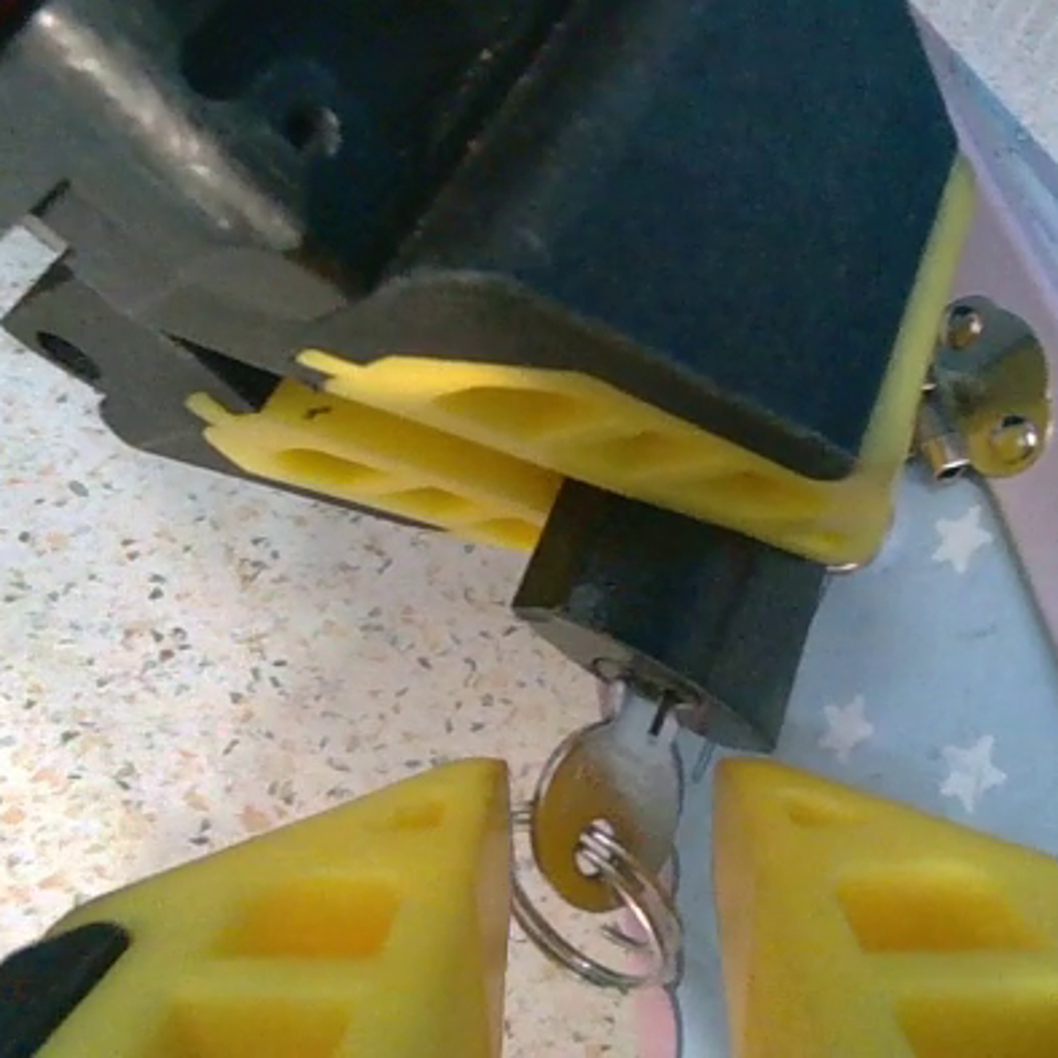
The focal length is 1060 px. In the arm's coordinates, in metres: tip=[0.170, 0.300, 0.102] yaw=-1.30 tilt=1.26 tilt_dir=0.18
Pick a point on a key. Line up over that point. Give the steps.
Key: pixel (602, 788)
Going straight down, the gripper lands at: (604, 828)
Gap right in the image ≈ 0.000 m
Gap up in the image ≈ 0.003 m
Image right, in the arm's axes = (cos(yaw), sin(yaw)) = (cos(-1.30), sin(-1.30)) = (0.267, -0.964)
Image up, in the arm's axes = (-sin(yaw), cos(yaw)) = (0.964, 0.267)
Move = gap right × image right + gap up × image up = 0.000 × (0.267, -0.964) + 0.003 × (0.964, 0.267) = (0.003, 0.001) m
New position = tip + move = (0.170, 0.300) + (0.003, 0.001) = (0.173, 0.301) m
Distance to move = √(0.003² + 0.001²) = 0.003 m
Already lined up (within 0.02 m)? 0.003 < 0.02, so yes
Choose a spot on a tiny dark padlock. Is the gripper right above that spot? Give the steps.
Tiny dark padlock: pixel (680, 597)
Going straight down, the gripper lands at: (604, 828)
Gap right in the image ≈ 0.003 m
Gap up in the image ≈ 0.015 m
Image right, in the arm's axes = (cos(yaw), sin(yaw)) = (cos(-1.30), sin(-1.30)) = (0.267, -0.964)
Image up, in the arm's axes = (-sin(yaw), cos(yaw)) = (0.964, 0.267)
Move = gap right × image right + gap up × image up = 0.003 × (0.267, -0.964) + 0.015 × (0.964, 0.267) = (0.015, 0.001) m
New position = tip + move = (0.170, 0.300) + (0.015, 0.001) = (0.185, 0.301) m
Distance to move = √(0.015² + 0.001²) = 0.015 m
Lined up (within 0.02 m)? 0.015 < 0.02, so yes
